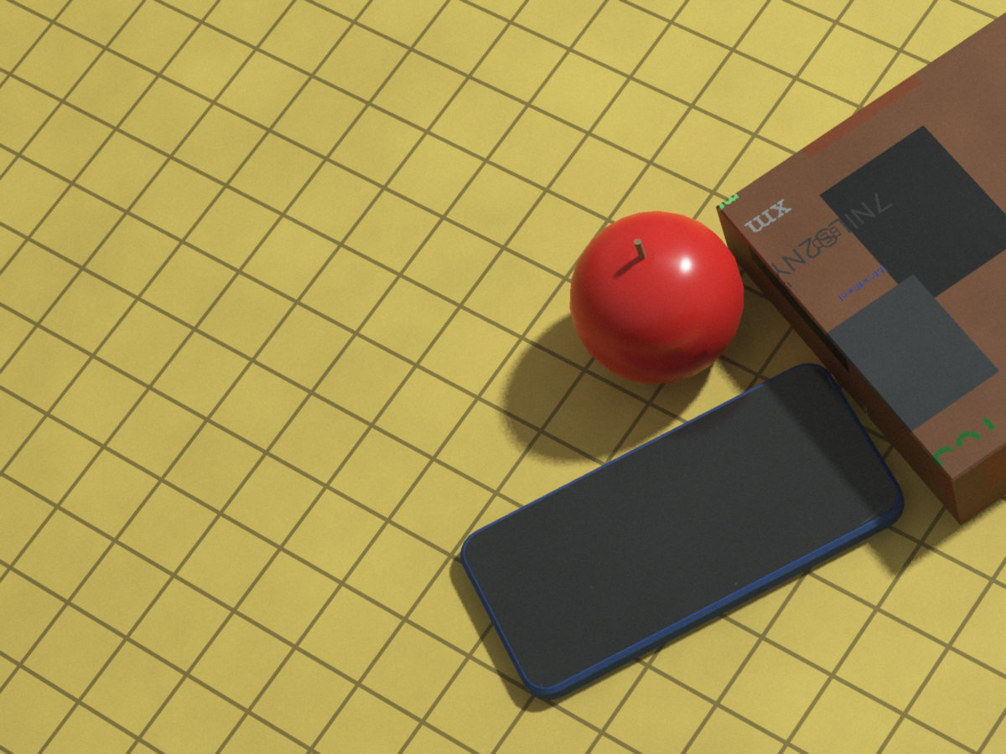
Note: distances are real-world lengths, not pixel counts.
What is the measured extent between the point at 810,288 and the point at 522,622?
0.507 feet

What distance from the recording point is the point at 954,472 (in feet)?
3.52

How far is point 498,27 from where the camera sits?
124.7 cm

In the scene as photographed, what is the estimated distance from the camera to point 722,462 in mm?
1123

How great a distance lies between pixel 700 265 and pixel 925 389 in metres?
0.09

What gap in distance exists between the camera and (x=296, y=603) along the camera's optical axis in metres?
1.14

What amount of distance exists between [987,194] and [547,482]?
186 millimetres

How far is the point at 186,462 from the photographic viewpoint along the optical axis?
1180 mm

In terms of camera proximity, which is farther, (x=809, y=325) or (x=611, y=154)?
(x=611, y=154)

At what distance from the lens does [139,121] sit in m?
1.26

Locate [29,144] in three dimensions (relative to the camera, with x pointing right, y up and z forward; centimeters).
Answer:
(-18.8, 9.2, 126.8)

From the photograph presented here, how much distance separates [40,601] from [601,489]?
211 mm

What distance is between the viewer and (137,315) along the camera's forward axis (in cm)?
121.7

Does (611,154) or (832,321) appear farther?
(611,154)

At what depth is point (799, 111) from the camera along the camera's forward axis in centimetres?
119.8

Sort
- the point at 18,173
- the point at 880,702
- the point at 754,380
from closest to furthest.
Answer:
the point at 880,702 → the point at 754,380 → the point at 18,173

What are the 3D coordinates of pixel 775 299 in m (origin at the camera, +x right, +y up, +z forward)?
(0.098, 0.028, 1.150)

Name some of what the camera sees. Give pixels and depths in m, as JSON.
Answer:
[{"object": "phone", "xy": [680, 530], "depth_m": 1.114}]
